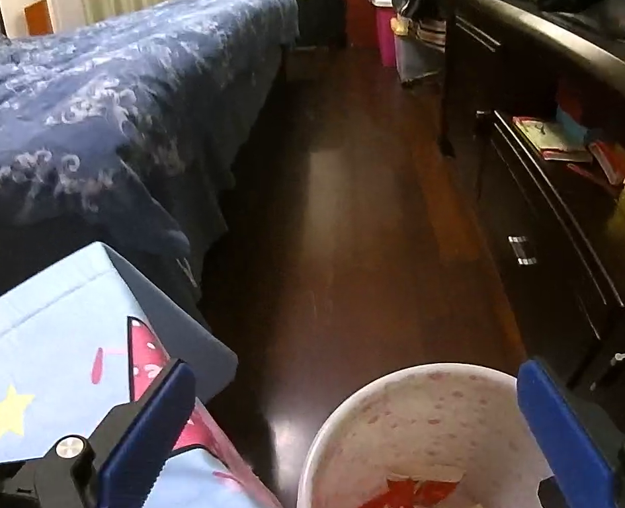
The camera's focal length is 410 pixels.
Q: Need depth of the desk @ (50, 340) from the camera. Roughly is fine. Use a full sentence.
A: The distance between the lens and the desk @ (50, 340) is 271 mm.
Q: What's the camera's distance to the spot at pixel (183, 86)? Roughly is fine. Use a full sentence.
A: The estimated depth of the spot at pixel (183, 86) from the camera is 639 mm.
Q: What depth does the camera see the spot at pixel (610, 182) at? Roughly is fine. Use a full sentence.
A: The z-distance from the camera to the spot at pixel (610, 182) is 584 mm.
Q: What is the Euclidean distance between the desk @ (50, 340) and the spot at pixel (183, 86)? Roughly is fine. Use a full sentence.
A: The distance of the desk @ (50, 340) from the spot at pixel (183, 86) is about 513 mm.
Q: Say which is more distant from the camera: the spot at pixel (460, 192) or the spot at pixel (557, 352). Use a full sentence.
A: Of the pair the spot at pixel (460, 192) and the spot at pixel (557, 352), the one farther out is the spot at pixel (460, 192).
